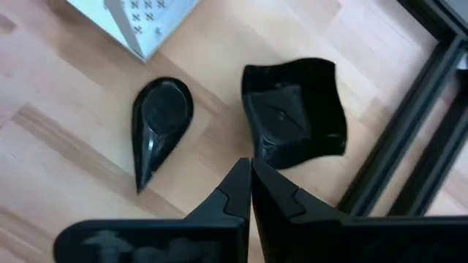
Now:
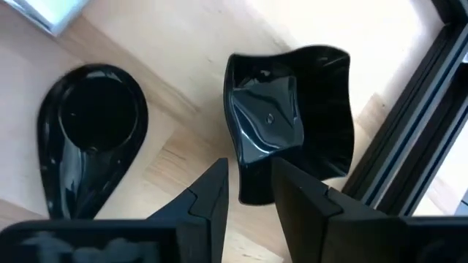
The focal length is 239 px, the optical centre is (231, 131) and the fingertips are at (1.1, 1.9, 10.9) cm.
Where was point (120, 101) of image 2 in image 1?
[176, 99]
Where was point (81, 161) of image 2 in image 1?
[152, 134]
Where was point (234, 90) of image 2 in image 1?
[252, 94]
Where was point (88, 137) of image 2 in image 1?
[157, 122]
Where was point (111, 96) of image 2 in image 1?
[171, 96]
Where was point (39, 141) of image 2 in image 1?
[132, 123]
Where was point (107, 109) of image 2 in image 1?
[169, 104]
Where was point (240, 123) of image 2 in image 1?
[257, 120]
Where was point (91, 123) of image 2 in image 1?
[159, 113]
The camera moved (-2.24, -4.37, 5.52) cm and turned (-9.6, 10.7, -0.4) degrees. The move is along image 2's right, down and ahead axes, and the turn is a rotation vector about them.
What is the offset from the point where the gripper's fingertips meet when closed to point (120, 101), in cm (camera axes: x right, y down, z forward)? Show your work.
Match in image 1: (176, 99)
Lens distortion: small
Corrected for the turn = (176, 99) rotated by (9.6, -10.7, 0.4) degrees = (123, 53)
Shift in y = 53 − 101 = -48 px
Pixels from centre = 53 − 131 = -78 px
Depth = (focal length × move down − pixels from centre × move ahead) / shift = (239 × (-4.37) − (-78) × 5.52) / (-48) = (-1044.43 − (-430.56)) / (-48) = -613.87 / (-48) = 12.8 cm
Right of the camera = (x − centre x) × depth / focal length = (120 − 231) × 12.8 / 239 = -5.9 cm
Down from the camera = (y − centre y) × depth / focal length = (101 − 131) × 12.8 / 239 = -1.6 cm
From the fingertips = (right, down, depth) − fingertips = (-5.9, -1.6, 12.8) − (1.1, 1.9, 10.9) = (-7.0, -3.5, 1.9) cm
Would closing now pinch that exact spot? no
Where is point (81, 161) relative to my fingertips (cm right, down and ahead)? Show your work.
Match in image 1: (152, 134)
Lens distortion: small
Corrected for the turn = (152, 134) rotated by (9.6, -10.7, 0.4) degrees = (97, 91)
Shift in y = 91 − 161 = -70 px
Pixels from centre = 91 − 131 = -40 px
Depth = (focal length × move down − pixels from centre × move ahead) / shift = (239 × (-4.37) − (-40) × 5.52) / (-70) = (-1044.43 − (-220.8)) / (-70) = -823.63 / (-70) = 11.8 cm
Right of the camera = (x − centre x) × depth / focal length = (81 − 231) × 11.8 / 239 = -7.4 cm
Down from the camera = (y − centre y) × depth / focal length = (161 − 131) × 11.8 / 239 = 1.5 cm
From the fingertips = (right, down, depth) − fingertips = (-7.4, 1.5, 11.8) − (1.1, 1.9, 10.9) = (-8.5, -0.4, 0.9) cm
Would closing now pinch that exact spot? no
